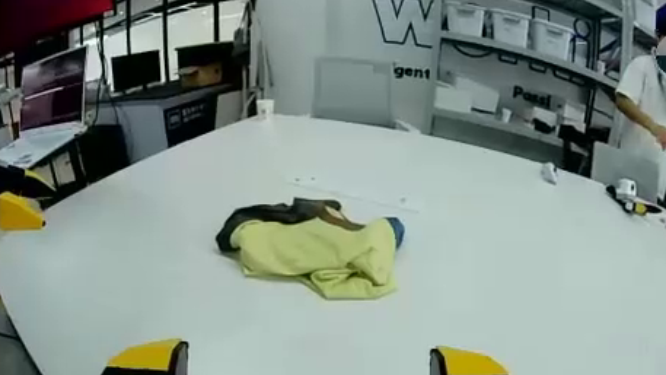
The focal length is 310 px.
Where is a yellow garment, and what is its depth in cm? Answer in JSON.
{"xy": [347, 264], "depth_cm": 38.5}
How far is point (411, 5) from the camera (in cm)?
216.5
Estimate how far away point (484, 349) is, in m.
0.274
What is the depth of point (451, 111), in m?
1.852
